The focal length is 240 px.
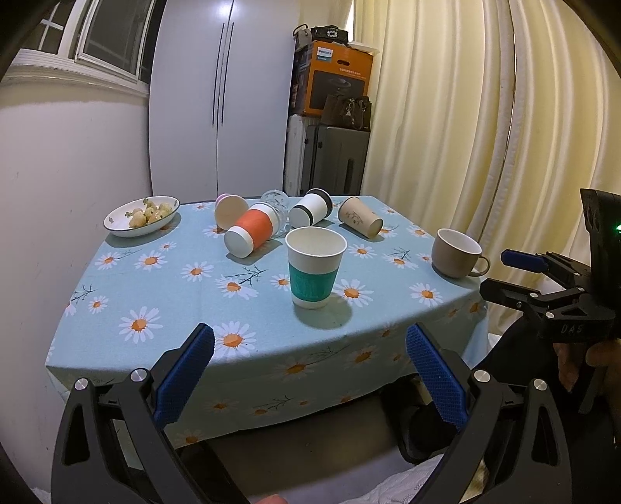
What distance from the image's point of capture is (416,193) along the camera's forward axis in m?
1.186

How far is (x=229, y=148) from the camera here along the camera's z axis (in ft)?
4.882

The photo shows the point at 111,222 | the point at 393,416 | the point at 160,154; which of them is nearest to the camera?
the point at 111,222

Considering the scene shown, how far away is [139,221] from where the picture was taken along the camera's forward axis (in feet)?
1.412

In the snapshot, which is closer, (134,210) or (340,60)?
(134,210)

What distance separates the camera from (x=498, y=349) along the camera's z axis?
23.2 cm

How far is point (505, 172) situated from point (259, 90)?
5.043 feet

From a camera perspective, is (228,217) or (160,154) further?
(160,154)

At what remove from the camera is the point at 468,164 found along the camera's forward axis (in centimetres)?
82.0

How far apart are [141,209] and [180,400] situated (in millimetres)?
567

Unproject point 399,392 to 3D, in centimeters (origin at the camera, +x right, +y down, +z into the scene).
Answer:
(25.0, 38.1, 57.8)

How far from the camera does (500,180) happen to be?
2.279 feet

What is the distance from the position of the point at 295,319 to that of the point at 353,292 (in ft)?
0.342

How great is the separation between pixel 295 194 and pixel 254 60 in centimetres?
105.9

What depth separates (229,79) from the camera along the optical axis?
1208 millimetres

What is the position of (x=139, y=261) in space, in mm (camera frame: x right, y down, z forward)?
(-314, 4, 355)

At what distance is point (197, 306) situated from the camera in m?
0.294
